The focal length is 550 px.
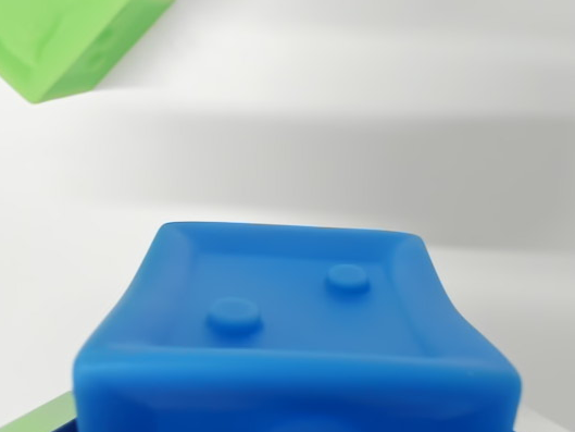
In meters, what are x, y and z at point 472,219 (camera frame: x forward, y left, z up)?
(0.246, -0.083, -0.001)

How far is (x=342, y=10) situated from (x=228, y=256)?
0.509 feet

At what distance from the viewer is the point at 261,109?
23.5cm

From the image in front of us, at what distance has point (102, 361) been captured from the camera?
0.071 meters

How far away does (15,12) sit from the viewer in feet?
0.591

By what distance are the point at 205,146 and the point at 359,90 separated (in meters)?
0.070

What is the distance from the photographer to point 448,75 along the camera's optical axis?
0.752 ft

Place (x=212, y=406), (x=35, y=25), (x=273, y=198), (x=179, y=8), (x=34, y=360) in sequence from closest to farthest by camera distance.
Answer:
(x=212, y=406)
(x=35, y=25)
(x=179, y=8)
(x=273, y=198)
(x=34, y=360)

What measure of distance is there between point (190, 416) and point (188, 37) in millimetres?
187

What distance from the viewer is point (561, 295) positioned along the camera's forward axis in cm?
25.6

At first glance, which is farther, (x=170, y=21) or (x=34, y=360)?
(x=34, y=360)

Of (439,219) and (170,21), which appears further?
(439,219)

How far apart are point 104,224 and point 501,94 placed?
18.2cm

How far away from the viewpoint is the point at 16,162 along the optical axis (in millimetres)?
244

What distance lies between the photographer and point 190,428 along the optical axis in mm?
73

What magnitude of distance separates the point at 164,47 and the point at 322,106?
0.228ft

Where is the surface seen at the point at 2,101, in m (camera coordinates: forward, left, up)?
(0.237, 0.120, 0.048)

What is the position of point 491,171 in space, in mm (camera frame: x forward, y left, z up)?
(240, -90, 20)

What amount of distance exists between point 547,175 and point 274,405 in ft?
0.686

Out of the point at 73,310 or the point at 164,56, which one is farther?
the point at 73,310

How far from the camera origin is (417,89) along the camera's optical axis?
0.231 m

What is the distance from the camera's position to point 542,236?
0.248 metres

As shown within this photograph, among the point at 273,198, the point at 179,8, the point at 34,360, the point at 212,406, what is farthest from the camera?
the point at 34,360
